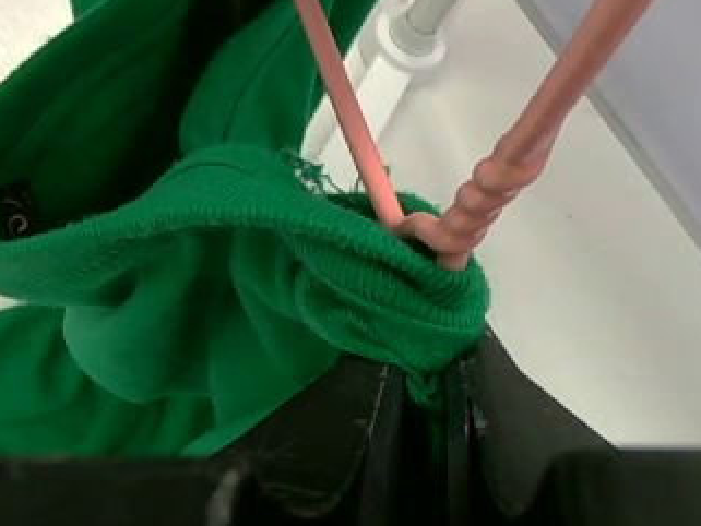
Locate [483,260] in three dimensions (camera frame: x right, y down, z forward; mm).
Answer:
(94, -2, 604)

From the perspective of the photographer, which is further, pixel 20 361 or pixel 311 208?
pixel 20 361

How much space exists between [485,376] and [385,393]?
1.2cm

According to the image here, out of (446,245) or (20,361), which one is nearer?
(446,245)

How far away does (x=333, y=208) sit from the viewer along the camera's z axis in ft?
0.397

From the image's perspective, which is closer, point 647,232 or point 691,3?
point 691,3

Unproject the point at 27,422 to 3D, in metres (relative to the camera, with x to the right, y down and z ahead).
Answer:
(-0.163, 0.080, 0.459)

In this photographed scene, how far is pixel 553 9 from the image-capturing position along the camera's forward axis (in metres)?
0.712

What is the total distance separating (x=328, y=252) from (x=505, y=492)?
0.186ft

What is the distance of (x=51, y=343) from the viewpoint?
47.2 cm

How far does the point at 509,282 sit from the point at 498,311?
0.024m

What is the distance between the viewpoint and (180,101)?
7.54 inches

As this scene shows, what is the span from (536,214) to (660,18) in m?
0.185

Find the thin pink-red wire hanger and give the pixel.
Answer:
(590,49)

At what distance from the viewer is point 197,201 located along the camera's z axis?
0.416 feet

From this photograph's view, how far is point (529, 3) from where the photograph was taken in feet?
2.341

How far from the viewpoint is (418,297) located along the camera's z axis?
0.117 meters

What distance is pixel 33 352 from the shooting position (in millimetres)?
468
